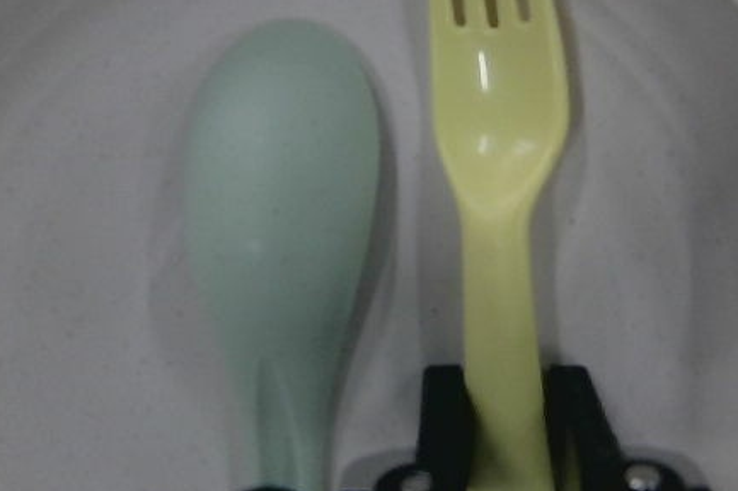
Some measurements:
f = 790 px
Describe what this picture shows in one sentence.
A grey-green spoon and a pale-yellow fork lie side by side on a pale surface, with black gripper jaws on either side of the fork's handle.
Planning a pinch grasp: is the grey-green spoon at (282, 198) narrower than the 7.4 cm finger gap? Write 1 for yes and 0 for no.
1
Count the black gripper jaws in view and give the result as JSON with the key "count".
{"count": 2}
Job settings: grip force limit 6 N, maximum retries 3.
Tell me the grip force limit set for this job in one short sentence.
The grip force limit is 6 N.
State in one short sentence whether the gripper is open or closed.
The gripper is open at least partway, with its jaws apart on either side of a handle.
What is the maximum extent of the grey-green spoon at (282, 198)? Tell me briefly.
Around 8.0 cm long.
